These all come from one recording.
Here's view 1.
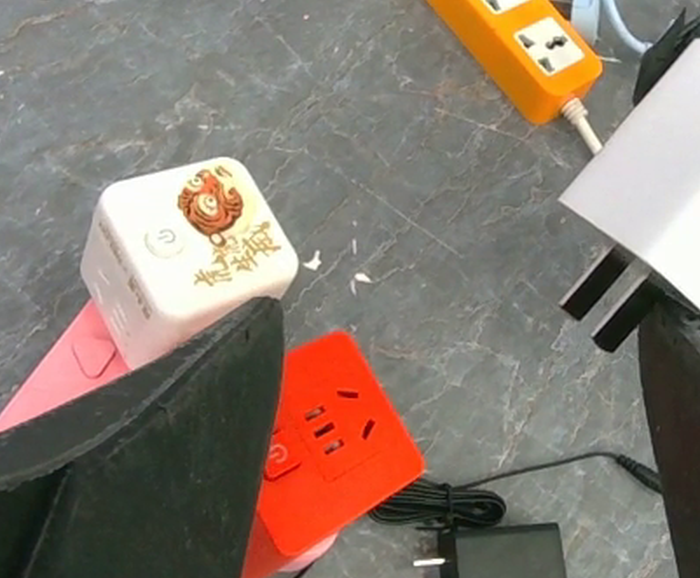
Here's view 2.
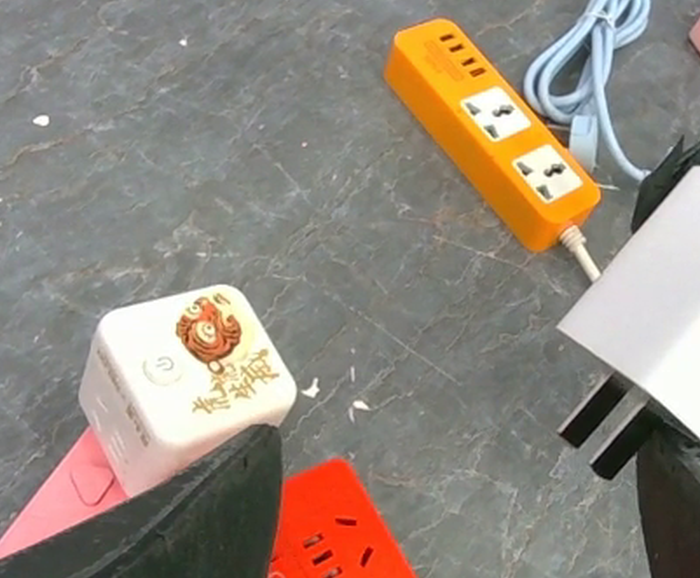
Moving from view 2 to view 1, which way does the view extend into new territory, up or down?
down
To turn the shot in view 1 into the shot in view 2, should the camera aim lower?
no
